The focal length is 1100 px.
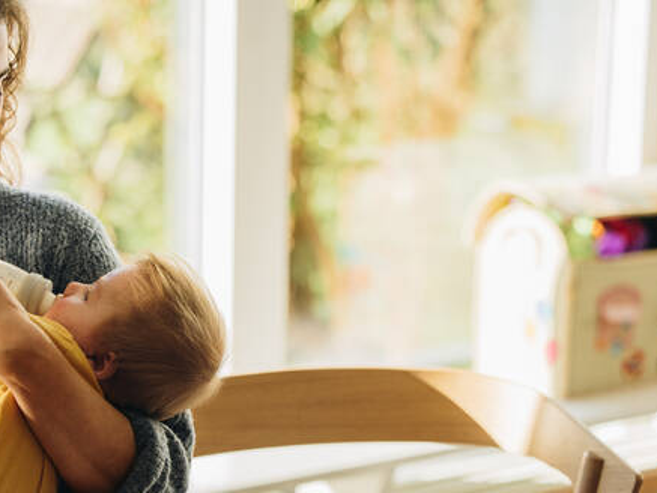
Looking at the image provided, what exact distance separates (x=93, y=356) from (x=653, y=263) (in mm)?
1344

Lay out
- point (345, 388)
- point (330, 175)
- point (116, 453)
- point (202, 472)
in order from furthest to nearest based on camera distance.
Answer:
point (330, 175) → point (202, 472) → point (345, 388) → point (116, 453)

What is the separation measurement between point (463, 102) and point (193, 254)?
70 centimetres

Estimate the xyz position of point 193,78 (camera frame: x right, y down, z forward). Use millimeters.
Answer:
(-248, -307, 2005)

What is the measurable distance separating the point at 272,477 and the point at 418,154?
84 cm

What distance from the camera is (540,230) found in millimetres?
2134

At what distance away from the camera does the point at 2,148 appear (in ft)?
4.88

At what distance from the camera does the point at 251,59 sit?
1.90 m

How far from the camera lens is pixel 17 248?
1295 mm

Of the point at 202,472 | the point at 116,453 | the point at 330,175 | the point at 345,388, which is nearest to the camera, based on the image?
the point at 116,453

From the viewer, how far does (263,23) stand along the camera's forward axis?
1.90 meters

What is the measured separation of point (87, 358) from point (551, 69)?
1.60m

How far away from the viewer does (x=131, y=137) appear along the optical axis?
2.01m

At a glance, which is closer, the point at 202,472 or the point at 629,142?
the point at 202,472

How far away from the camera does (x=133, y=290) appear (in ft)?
3.84

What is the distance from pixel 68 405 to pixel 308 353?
48.9 inches

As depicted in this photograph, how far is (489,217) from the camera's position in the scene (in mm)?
2249

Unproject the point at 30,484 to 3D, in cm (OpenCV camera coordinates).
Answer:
(-29, 24, 108)

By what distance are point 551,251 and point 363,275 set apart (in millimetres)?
421

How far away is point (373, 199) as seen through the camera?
2.31 m

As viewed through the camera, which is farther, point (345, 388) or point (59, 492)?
point (345, 388)

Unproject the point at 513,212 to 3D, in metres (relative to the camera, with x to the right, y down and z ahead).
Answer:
(0.36, -0.07, 2.18)

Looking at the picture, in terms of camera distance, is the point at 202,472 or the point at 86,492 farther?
the point at 202,472
